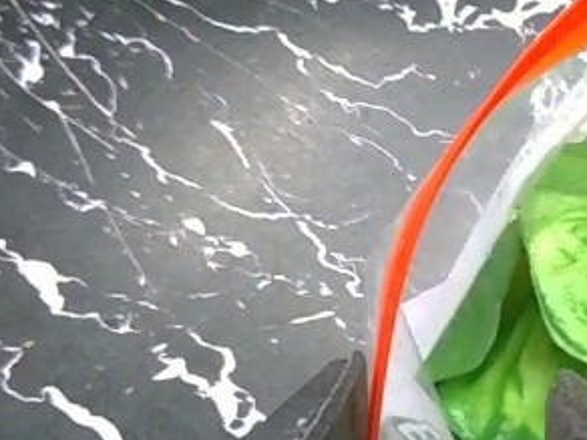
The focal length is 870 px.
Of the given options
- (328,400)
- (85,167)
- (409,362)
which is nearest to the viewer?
(328,400)

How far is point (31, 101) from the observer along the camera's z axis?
424 mm

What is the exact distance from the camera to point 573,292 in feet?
0.49

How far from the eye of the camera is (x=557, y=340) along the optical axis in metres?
0.15

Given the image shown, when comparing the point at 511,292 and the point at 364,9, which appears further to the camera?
the point at 364,9

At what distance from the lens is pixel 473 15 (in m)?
0.39

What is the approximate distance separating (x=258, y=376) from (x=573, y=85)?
0.24 meters

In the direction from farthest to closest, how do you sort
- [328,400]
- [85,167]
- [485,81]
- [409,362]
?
[85,167]
[485,81]
[409,362]
[328,400]

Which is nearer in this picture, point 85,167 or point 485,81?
point 485,81

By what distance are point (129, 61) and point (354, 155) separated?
0.11 m

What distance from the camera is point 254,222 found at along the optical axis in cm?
38.5

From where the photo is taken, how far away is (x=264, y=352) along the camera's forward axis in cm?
36.7

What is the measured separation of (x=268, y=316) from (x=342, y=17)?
14.1 centimetres

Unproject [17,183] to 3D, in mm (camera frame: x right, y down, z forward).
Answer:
(-118, -15, 413)

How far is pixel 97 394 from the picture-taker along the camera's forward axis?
377mm

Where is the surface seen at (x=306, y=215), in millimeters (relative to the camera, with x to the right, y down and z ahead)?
(7, -1, 381)

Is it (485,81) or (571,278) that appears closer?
(571,278)

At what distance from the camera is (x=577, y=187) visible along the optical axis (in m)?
0.16

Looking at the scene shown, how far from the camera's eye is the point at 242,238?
384mm

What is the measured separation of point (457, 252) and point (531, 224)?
0.062ft

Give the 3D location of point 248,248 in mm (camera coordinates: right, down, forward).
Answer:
(-18, 12, 382)

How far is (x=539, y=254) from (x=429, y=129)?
9.10 inches
